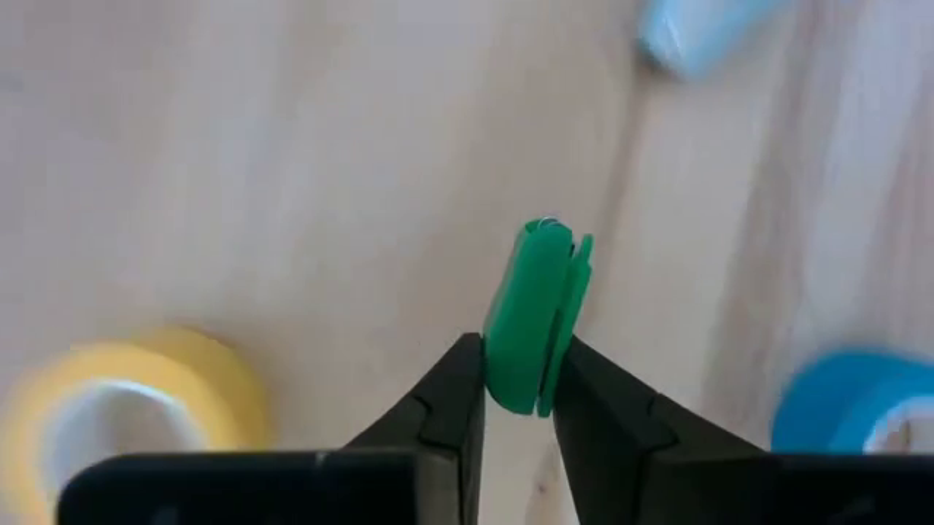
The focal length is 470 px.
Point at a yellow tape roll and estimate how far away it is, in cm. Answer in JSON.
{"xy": [139, 416], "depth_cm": 12.6}
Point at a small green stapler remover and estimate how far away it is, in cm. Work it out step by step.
Location: (533, 315)
Opposite edges: (506, 409), (560, 223)
Size in pixels = √((560 - 506)² + (409 - 223)²) = 194 px
Real size ≈ 3.9 cm
Depth = focal length × real size / size in pixels = 470 × 3.9 / 194 = 9.4 cm
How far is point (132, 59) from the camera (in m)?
0.143
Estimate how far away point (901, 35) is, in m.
0.158
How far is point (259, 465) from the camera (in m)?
0.036
